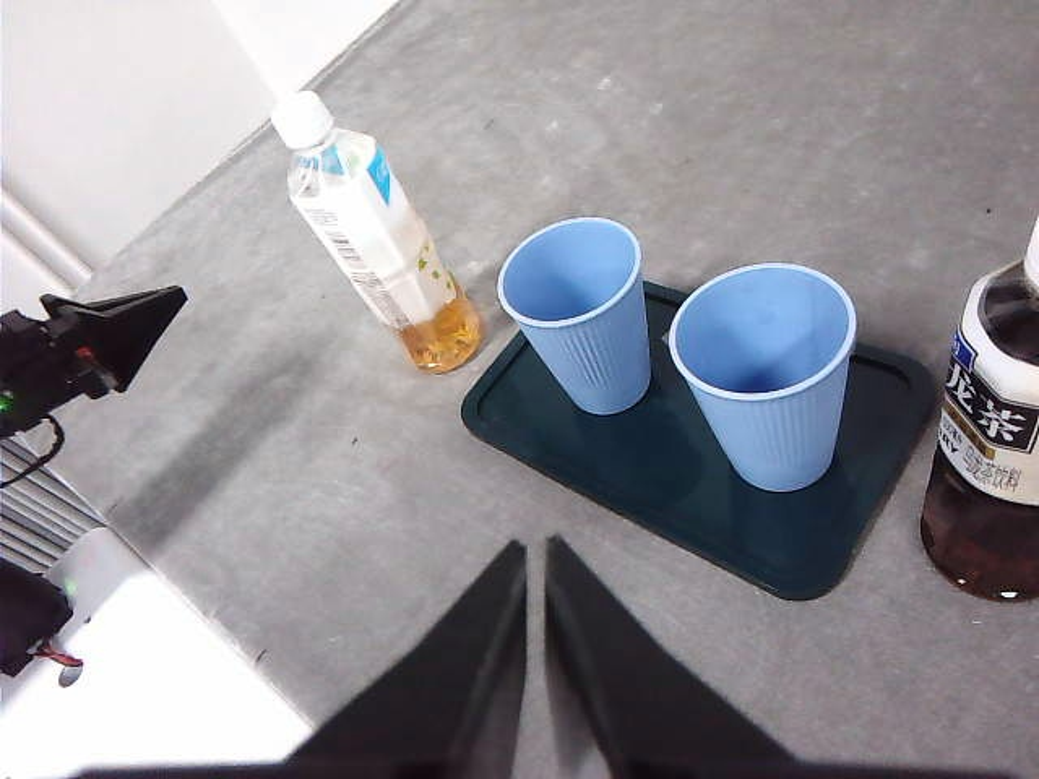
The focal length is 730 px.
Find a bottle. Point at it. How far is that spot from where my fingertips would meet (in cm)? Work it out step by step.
Where the fingertips would meet: at (538, 562), depth ~ 12.3 cm
Bottle: at (344, 187), depth ~ 42.8 cm
Ahead = object depth - fingertip depth = 42.8 - 12.3 = 30.5 cm
Right of the fingertips ~ -11.0 cm
Down from the fingertips ~ -14.6 cm
Straight-line distance = sqrt(ahead**2 + right**2 + down**2) = sqrt(30.5**2 + (-11.0)**2 + (-14.6)**2) = 35.6 cm
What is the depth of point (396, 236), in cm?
45.6
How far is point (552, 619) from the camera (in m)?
0.103
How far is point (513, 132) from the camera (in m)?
0.708
